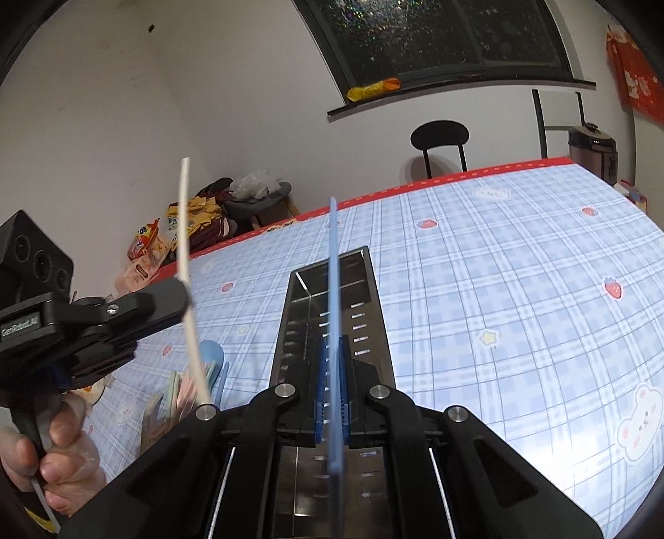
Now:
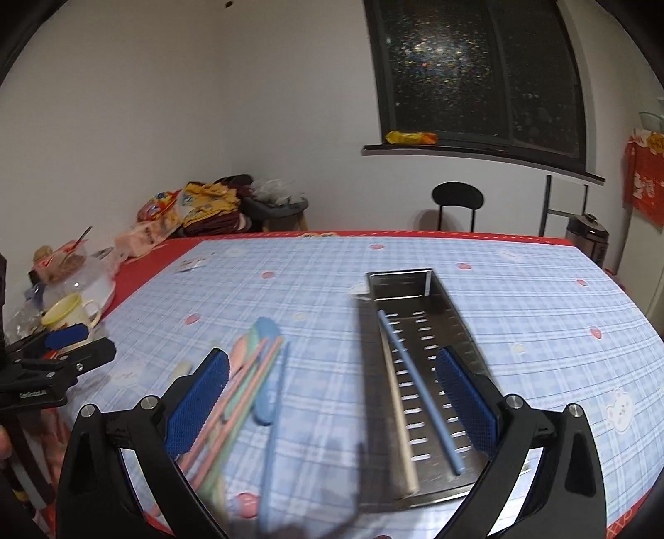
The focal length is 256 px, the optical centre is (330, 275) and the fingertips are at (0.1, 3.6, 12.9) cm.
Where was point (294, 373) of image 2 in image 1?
[228, 395]
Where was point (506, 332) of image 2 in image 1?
[472, 314]
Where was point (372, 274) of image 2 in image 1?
[294, 272]
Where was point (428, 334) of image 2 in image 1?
[361, 333]
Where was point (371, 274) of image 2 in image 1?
[296, 270]
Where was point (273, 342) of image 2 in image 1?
[210, 367]
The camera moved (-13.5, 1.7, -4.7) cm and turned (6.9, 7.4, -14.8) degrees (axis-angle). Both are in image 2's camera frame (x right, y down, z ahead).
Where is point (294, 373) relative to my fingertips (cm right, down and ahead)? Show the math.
In image 1: (228, 395)
Lens distortion: too large to triangulate
Depth by eye ≈ 25.4 cm
Right of the camera ≈ -3.8 cm
Down from the camera ≈ 10.4 cm
Offset = (right, down, depth) - fingertips = (-3.8, 10.4, 25.4) - (0.1, 3.6, 12.9) = (-3.9, 6.8, 12.5) cm
Between the fingers? no
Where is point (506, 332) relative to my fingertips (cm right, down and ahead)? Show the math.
In image 1: (472, 314)
Lens distortion: too large to triangulate
Depth by eye ≈ 25.9 cm
Right of the camera ≈ 22.2 cm
Down from the camera ≈ 7.1 cm
Offset = (right, down, depth) - fingertips = (22.2, 7.1, 25.9) - (0.1, 3.6, 12.9) = (22.1, 3.5, 13.0) cm
Between the fingers? no
